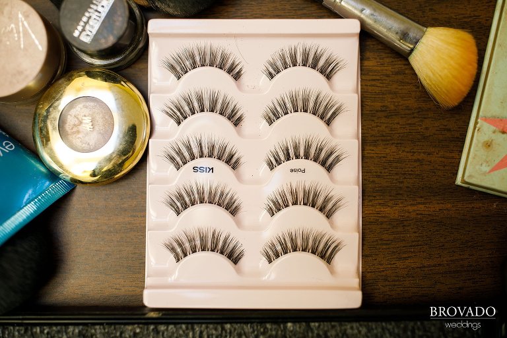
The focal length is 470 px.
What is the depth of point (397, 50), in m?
0.19
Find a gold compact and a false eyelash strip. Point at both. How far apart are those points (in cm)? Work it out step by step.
Gold compact: at (91, 126), depth ≈ 18.3 cm
False eyelash strip: at (203, 106), depth ≈ 19.1 cm
Difference in the image plane ≈ 4.3 cm
Depth difference = 19.1 - 18.3 = 0.8 cm
Distance = √(difference in the image plane² + depth difference²) = √(4.3² + 0.8²) = 4.4 cm
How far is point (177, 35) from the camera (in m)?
0.19
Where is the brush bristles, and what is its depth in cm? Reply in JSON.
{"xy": [445, 64], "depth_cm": 18.4}
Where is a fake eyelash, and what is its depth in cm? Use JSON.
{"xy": [304, 105], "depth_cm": 19.2}
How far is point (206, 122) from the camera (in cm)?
18.9
